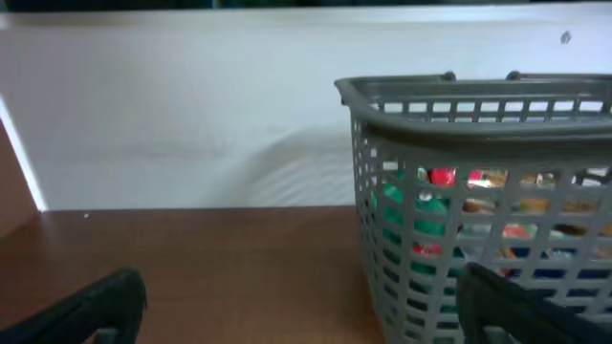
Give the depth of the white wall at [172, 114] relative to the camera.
59.6 cm.
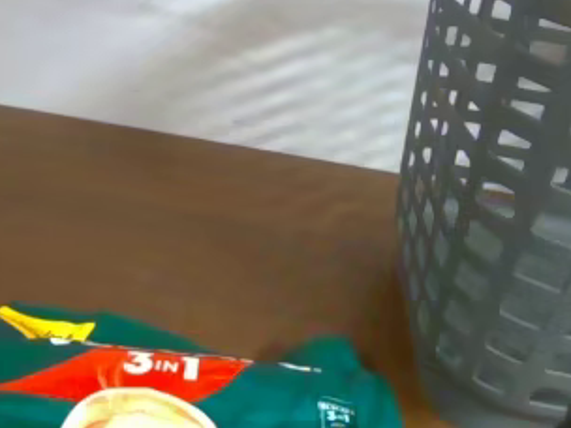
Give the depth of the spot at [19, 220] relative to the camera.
44.1 cm.
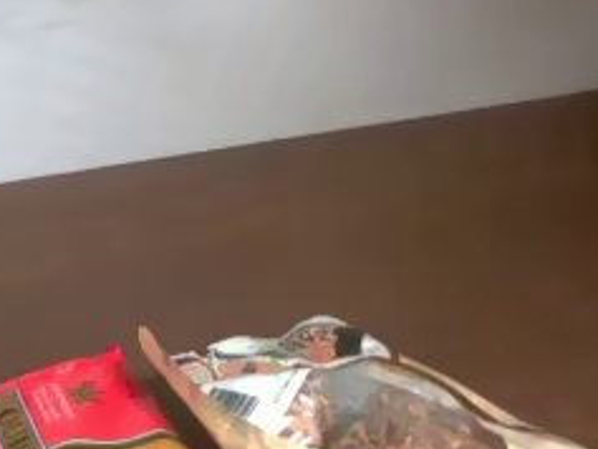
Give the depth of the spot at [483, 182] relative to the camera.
59.9 cm.
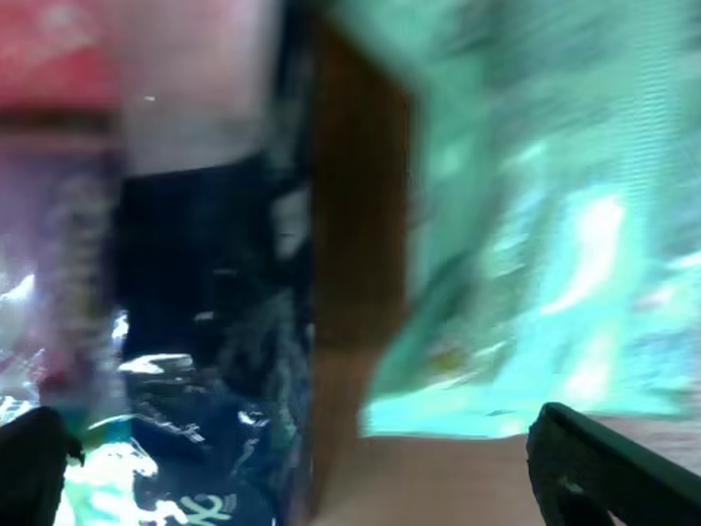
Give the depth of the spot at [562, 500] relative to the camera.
9.0 cm.
